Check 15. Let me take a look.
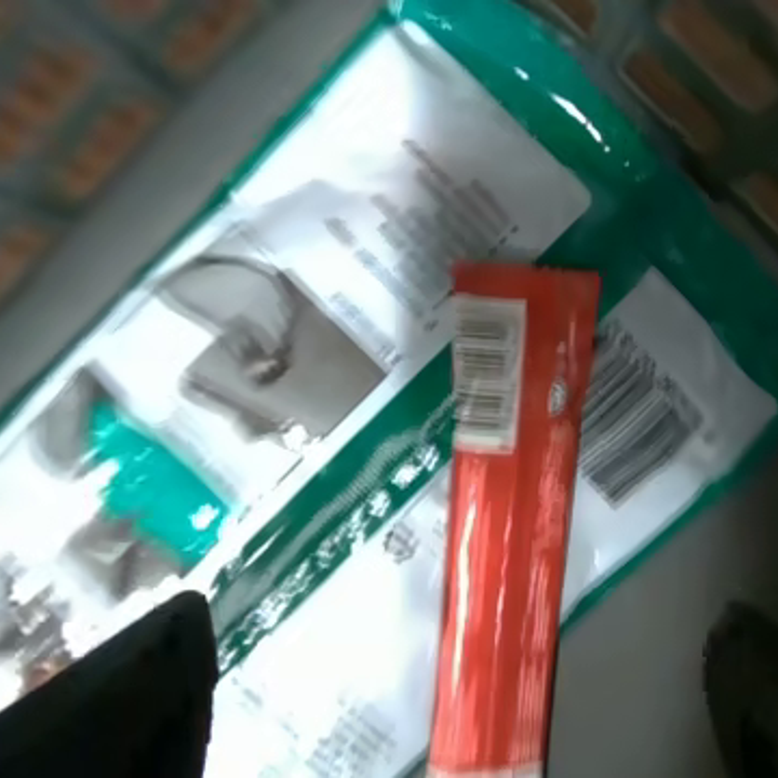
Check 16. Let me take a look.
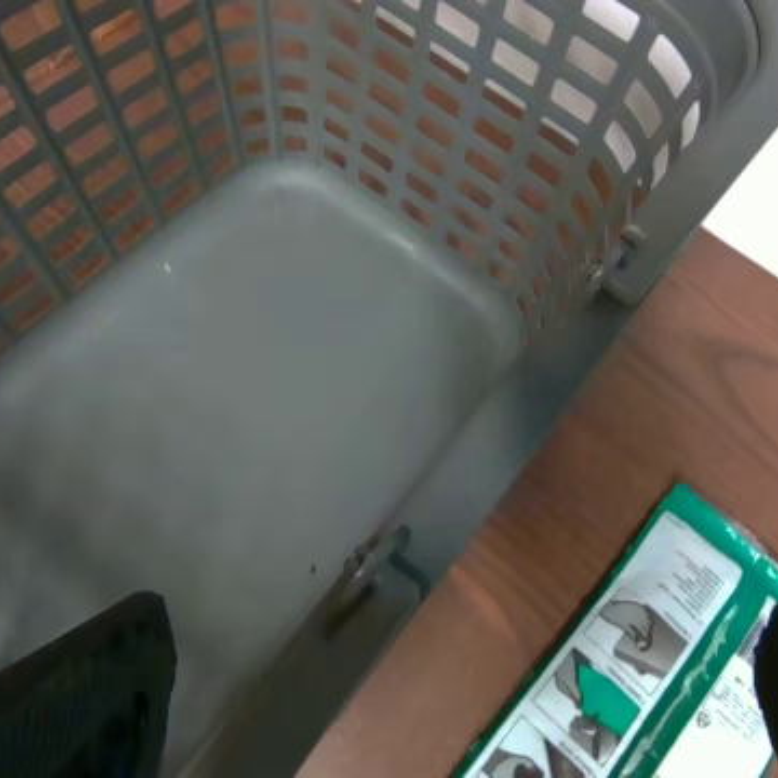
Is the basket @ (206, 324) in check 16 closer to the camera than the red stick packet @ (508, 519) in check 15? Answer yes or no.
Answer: No.
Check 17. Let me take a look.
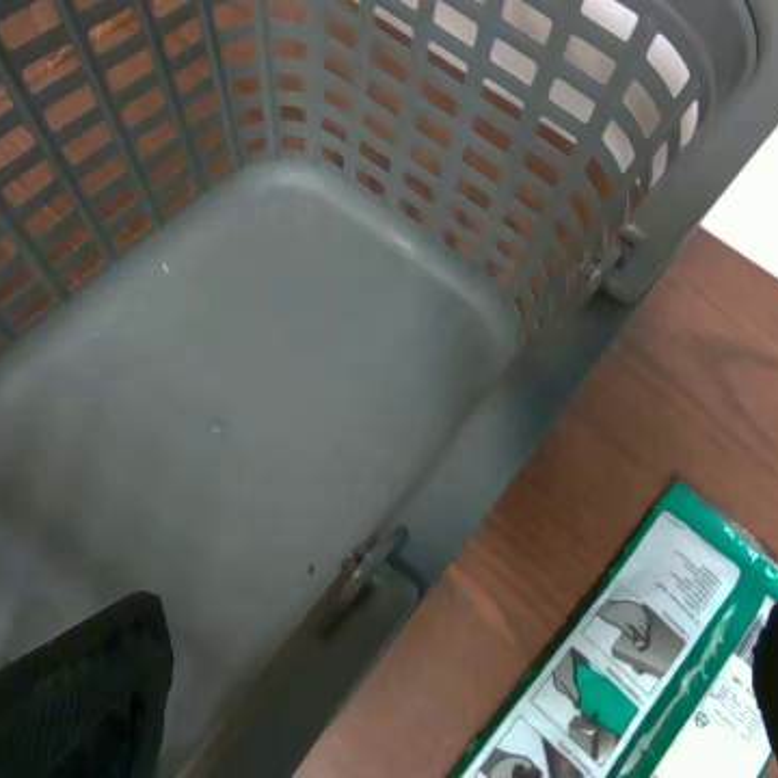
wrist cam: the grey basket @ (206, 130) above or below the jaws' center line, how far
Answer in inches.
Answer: up 1.0
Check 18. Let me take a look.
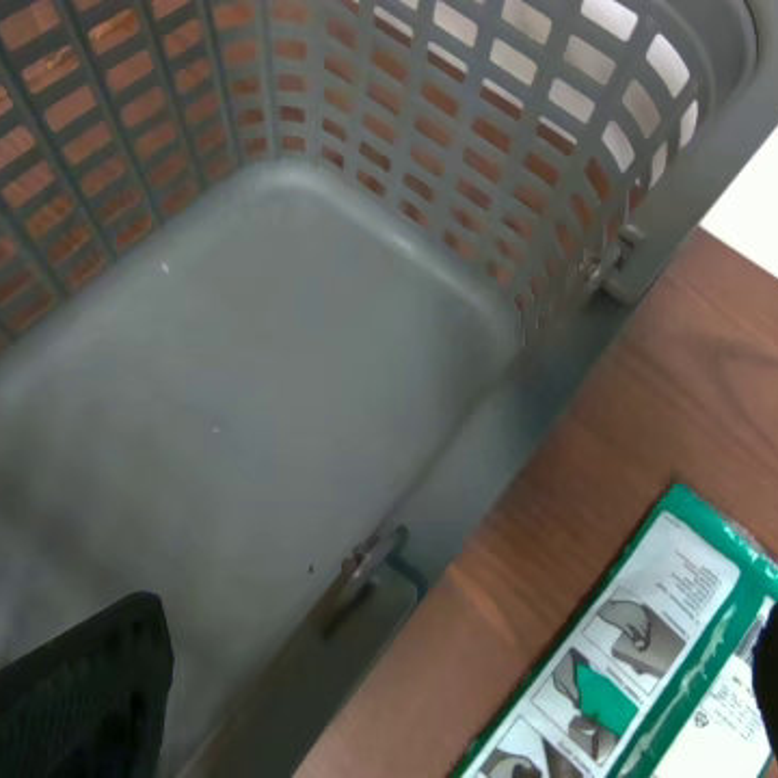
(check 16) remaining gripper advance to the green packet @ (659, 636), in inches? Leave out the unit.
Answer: 9.2
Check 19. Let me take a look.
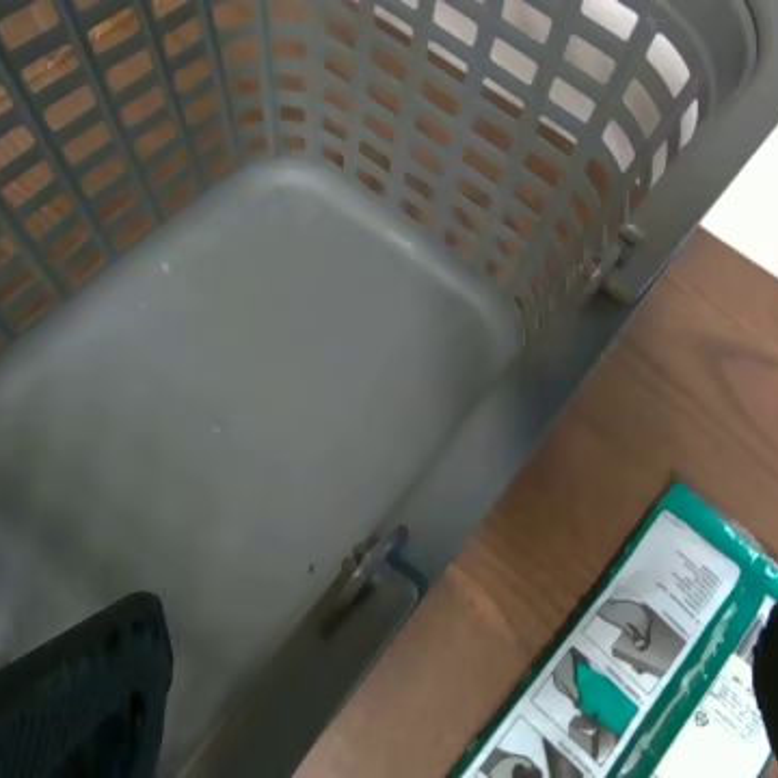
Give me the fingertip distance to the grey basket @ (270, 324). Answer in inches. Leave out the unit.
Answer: 15.5
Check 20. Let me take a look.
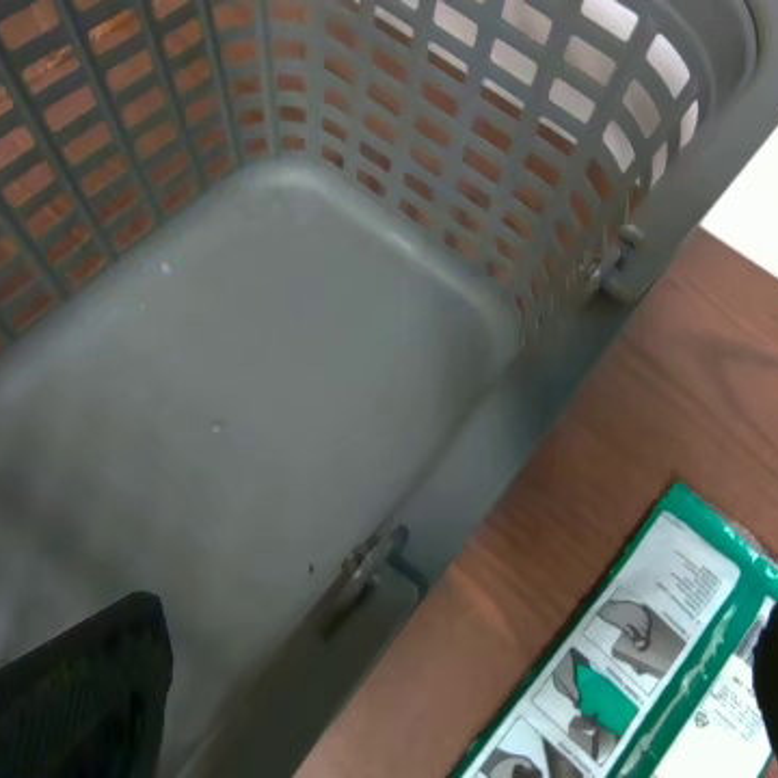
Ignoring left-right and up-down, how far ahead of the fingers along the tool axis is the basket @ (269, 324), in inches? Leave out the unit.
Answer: 14.2
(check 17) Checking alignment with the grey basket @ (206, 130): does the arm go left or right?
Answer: left
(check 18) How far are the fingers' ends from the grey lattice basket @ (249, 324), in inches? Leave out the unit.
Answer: 15.6
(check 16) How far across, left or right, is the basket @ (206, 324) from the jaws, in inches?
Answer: left 6.3
